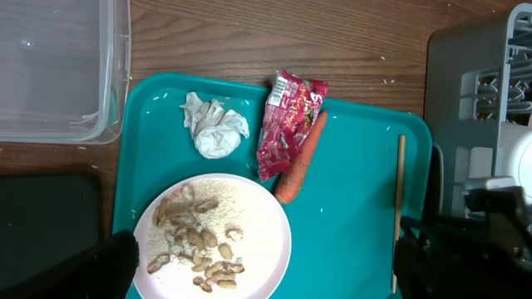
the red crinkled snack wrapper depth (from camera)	0.318 m
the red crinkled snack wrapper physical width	0.057 m
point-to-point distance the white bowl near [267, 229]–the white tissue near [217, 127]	0.143 m
